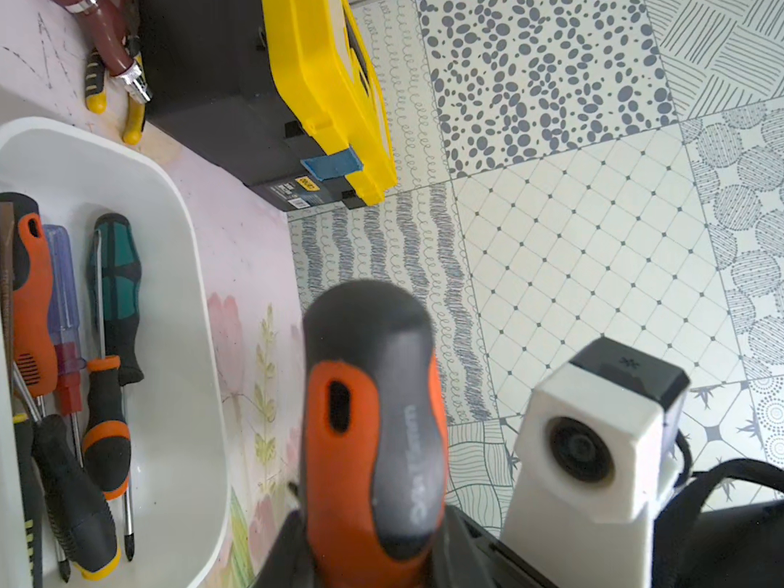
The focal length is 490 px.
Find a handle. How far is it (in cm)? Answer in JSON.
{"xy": [80, 516], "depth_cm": 25.9}
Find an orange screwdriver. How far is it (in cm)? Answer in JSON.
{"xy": [374, 467], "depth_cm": 6.9}
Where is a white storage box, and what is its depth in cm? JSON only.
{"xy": [84, 177], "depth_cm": 30.8}
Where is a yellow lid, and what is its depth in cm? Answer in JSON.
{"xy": [321, 65], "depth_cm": 40.0}
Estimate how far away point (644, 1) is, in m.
0.759
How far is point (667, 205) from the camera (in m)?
0.721
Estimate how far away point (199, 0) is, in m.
0.424
